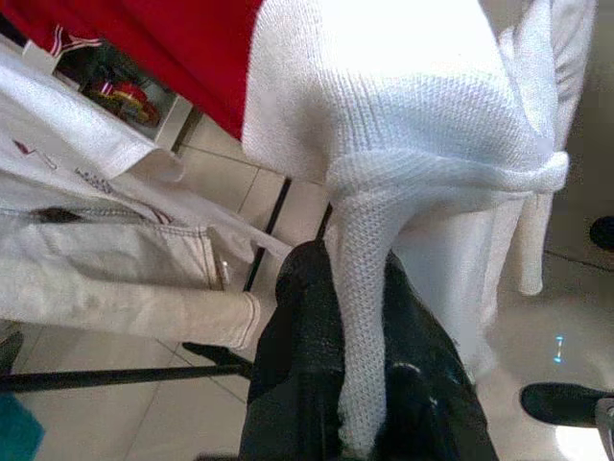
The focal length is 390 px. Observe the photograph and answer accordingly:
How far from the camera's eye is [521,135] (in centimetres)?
7.3

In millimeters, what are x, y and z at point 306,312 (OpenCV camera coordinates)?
(-1, 13, 62)

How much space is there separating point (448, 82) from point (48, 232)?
462 millimetres

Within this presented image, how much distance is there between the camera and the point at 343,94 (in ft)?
0.206

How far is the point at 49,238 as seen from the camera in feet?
1.317

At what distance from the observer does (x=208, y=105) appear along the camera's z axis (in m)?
0.679

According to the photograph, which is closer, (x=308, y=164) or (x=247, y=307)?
(x=308, y=164)

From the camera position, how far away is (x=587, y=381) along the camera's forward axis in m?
0.649

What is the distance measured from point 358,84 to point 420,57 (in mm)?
13

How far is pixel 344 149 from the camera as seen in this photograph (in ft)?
0.204

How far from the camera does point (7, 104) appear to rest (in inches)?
10.93

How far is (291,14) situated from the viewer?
2.80 inches

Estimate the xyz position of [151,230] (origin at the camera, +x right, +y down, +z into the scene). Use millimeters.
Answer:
(-201, -5, 488)

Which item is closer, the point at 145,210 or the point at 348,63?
the point at 348,63

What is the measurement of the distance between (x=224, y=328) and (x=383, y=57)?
1.400 ft

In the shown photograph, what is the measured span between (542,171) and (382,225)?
4.7 cm

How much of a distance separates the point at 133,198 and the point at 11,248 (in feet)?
0.529

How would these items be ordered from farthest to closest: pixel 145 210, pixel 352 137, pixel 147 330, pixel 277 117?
pixel 145 210
pixel 147 330
pixel 277 117
pixel 352 137

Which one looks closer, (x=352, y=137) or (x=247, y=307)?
(x=352, y=137)

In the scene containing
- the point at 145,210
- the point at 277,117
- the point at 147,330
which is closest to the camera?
the point at 277,117

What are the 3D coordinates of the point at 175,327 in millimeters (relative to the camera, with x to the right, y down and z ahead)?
(-139, 96, 398)

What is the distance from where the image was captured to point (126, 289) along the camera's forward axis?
0.362 metres

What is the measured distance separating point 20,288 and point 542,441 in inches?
30.54
